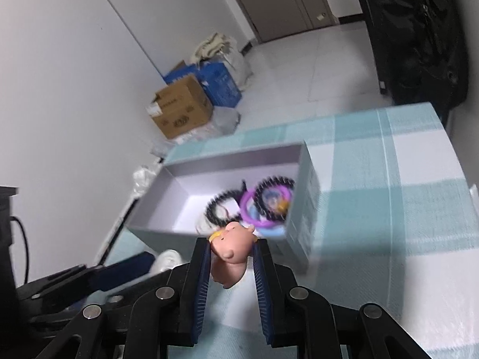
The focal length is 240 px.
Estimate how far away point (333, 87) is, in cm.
113.6
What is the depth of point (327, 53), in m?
1.469
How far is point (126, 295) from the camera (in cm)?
12.9
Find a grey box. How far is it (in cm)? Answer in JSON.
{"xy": [177, 198], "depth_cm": 31.6}
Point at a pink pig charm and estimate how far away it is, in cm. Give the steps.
Pixel: (231, 243)
Edge pixels: (217, 282), (238, 222)
Apparent size = √((238 - 217)² + (282 - 222)²) = 64 px
True size ≈ 3.3 cm
Distance from the camera = focal length × true size / apparent size = 240 × 3.3 / 64 = 12.4 cm
